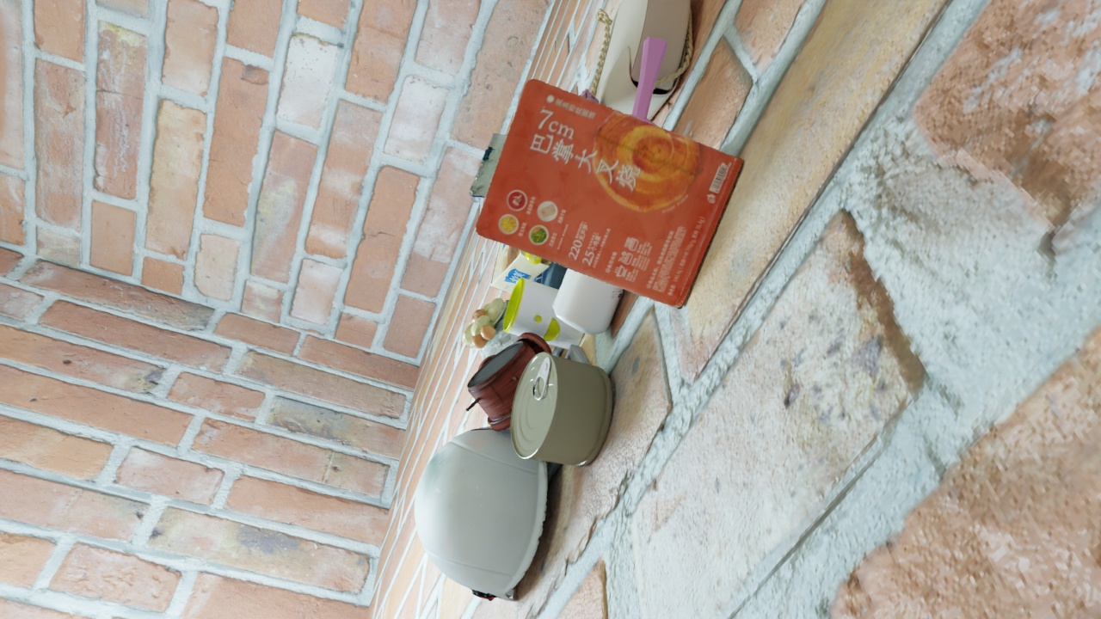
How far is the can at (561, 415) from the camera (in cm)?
94.3
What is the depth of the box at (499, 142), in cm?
105.4
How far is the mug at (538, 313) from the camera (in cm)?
115.1
